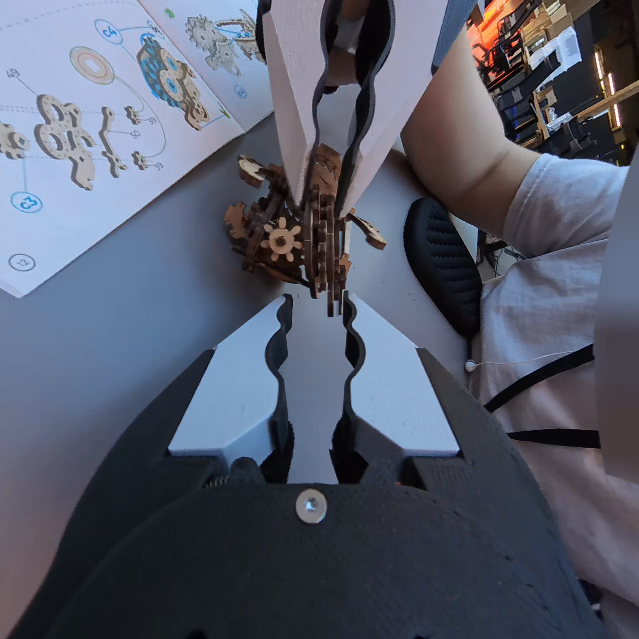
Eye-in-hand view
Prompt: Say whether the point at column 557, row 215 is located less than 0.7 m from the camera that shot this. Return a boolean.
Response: True

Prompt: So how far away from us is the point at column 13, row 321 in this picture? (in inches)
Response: ~3.7 in

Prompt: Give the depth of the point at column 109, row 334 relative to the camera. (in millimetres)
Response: ~110 mm

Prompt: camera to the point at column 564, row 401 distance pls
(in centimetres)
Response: ~27.0 cm

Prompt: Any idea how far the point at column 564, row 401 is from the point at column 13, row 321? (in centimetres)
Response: ~40.4 cm

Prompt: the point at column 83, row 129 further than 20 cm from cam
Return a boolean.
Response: False

